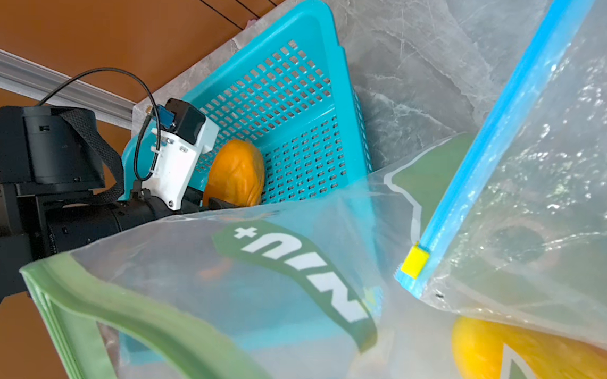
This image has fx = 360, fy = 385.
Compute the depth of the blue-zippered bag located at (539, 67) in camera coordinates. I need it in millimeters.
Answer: 118 mm
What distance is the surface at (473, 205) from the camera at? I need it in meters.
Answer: 0.131 m
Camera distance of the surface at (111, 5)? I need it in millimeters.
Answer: 531 mm
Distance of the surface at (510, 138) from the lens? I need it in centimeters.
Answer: 12.2 cm
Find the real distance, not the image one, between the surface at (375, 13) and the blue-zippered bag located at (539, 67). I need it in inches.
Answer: 12.6 in
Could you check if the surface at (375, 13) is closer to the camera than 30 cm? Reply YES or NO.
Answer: NO
